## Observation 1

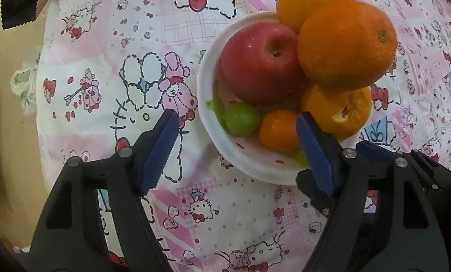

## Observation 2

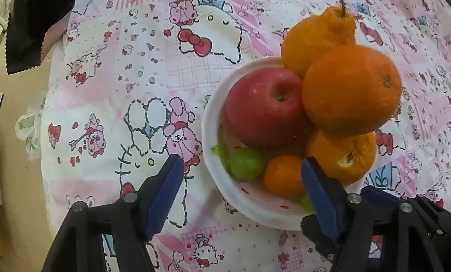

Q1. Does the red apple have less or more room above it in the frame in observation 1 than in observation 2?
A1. Less.

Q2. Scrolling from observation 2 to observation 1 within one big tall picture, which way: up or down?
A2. Down.

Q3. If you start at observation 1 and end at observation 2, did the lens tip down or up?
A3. Up.

